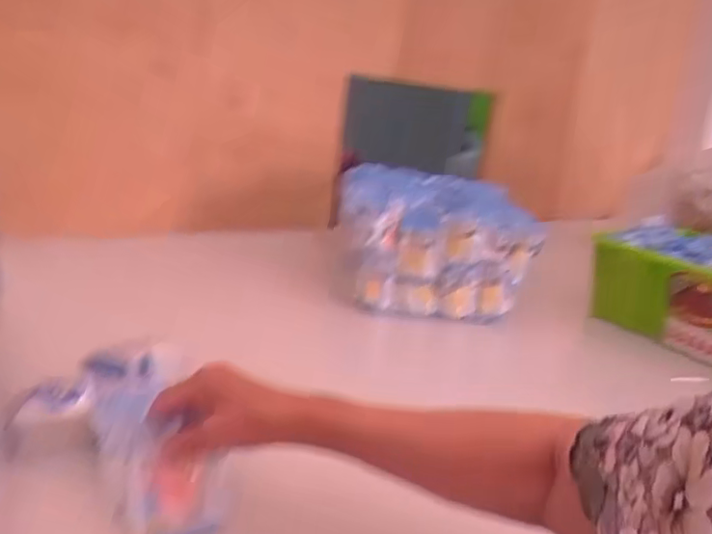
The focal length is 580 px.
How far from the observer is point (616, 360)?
1.145 meters

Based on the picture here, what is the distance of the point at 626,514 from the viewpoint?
0.984 feet

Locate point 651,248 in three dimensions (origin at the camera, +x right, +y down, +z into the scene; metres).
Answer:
(0.537, -0.034, 1.051)

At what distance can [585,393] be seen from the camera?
1195 mm

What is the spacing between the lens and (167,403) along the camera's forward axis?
1.526 feet

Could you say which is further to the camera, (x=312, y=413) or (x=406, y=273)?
(x=406, y=273)

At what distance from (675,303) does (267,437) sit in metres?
0.797

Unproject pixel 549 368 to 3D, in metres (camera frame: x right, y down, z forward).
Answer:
(0.390, 0.205, 1.168)

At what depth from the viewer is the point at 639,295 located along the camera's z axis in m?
1.027

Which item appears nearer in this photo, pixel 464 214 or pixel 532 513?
pixel 532 513

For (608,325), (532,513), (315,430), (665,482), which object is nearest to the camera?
(665,482)

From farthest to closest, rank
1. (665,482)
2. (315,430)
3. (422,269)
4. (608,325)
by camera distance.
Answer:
(608,325) → (422,269) → (315,430) → (665,482)

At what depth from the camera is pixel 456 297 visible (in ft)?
3.326

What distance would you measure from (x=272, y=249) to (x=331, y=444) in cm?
79.4

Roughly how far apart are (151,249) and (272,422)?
732 mm

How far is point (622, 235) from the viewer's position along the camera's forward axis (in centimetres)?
108.8

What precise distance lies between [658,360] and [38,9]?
1.615 meters

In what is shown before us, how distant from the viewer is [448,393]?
119.1 centimetres

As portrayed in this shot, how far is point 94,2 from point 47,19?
7.94 inches

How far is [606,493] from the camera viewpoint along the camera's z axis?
0.324 metres

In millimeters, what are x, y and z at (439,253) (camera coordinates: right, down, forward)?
(139, -23, 965)

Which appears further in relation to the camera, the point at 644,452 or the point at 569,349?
the point at 569,349

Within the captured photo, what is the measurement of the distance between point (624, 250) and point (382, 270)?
434mm
